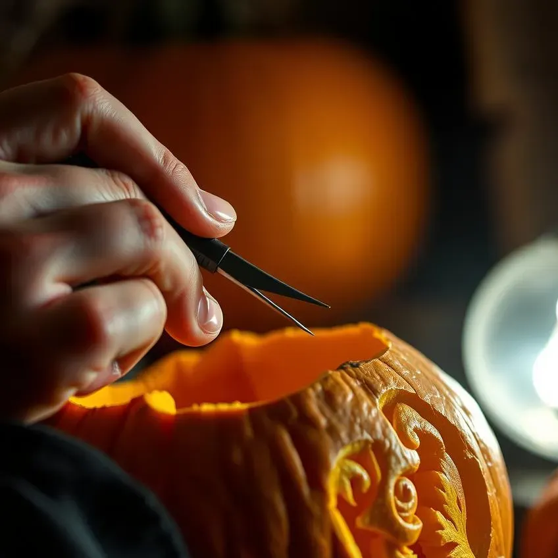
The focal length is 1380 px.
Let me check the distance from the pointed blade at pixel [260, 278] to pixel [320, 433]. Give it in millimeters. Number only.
54

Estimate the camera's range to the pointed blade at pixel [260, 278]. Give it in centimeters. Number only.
44

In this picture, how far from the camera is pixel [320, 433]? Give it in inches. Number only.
17

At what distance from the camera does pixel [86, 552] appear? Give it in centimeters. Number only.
39

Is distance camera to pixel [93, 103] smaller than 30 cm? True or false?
False

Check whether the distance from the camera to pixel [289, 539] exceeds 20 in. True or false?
False

